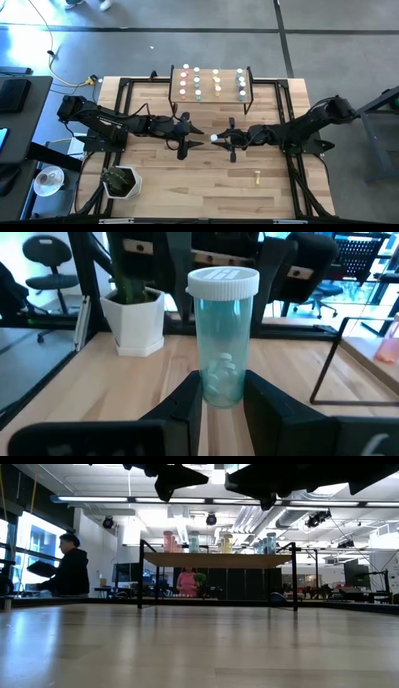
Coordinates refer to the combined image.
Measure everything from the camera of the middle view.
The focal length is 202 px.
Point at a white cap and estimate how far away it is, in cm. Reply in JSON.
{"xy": [223, 286], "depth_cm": 7.2}
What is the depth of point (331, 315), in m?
3.25
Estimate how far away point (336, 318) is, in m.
3.17
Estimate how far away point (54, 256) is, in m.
2.17
